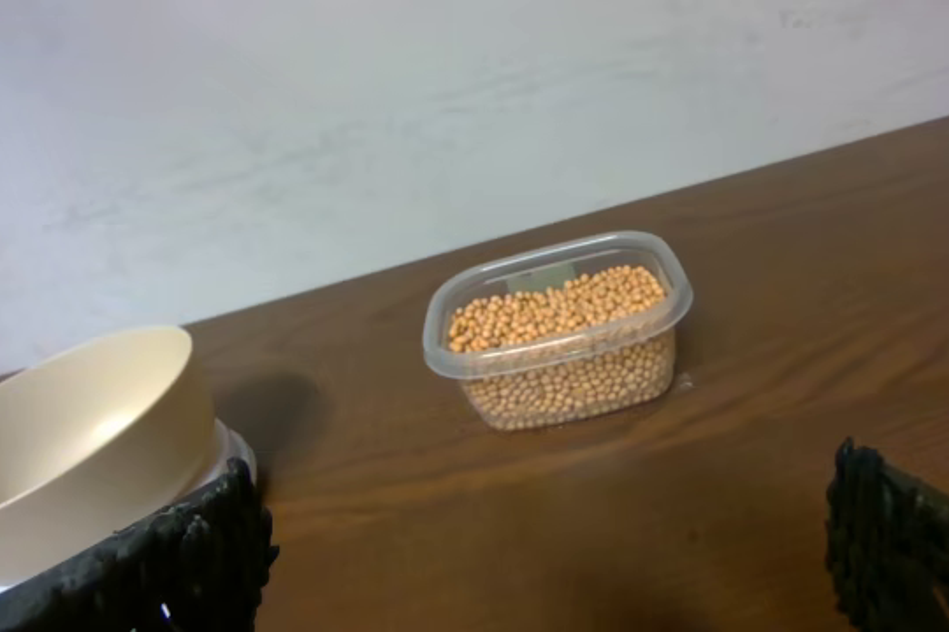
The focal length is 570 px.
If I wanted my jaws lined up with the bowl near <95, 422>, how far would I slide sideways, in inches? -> 11.9 in to the left
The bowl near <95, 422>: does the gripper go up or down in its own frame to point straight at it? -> Down
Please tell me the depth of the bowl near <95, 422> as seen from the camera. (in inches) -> About 15.2 in
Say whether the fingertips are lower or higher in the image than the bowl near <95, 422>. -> Lower
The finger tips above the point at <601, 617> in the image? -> Yes
